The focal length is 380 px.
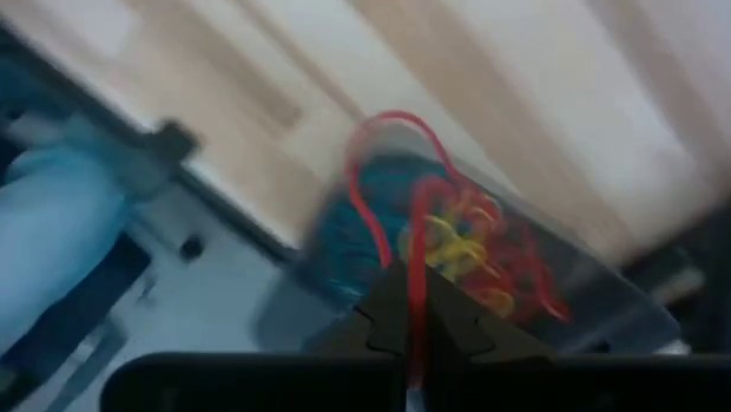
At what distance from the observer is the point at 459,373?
0.206 ft

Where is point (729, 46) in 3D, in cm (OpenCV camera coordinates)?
(19.8, -8.7, 20.6)

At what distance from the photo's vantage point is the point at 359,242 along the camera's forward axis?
0.879 feet

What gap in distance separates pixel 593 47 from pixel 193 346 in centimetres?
36.1

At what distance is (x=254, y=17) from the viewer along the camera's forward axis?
0.687ft

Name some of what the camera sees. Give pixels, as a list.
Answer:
- red band (356, 193)

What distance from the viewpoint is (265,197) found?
0.259m

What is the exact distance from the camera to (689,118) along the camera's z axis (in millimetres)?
224

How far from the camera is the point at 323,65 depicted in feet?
0.720

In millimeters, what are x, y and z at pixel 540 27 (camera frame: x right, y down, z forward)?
(95, -96, 206)

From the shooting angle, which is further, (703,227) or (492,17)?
(703,227)

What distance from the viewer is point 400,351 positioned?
6.0cm

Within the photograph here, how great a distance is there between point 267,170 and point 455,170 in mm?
121

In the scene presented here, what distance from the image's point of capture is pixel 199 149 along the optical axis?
24.4cm

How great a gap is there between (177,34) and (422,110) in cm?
14.4

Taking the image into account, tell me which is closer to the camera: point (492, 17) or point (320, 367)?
point (320, 367)

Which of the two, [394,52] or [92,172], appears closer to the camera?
[394,52]

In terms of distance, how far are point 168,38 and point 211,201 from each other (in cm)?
10.1
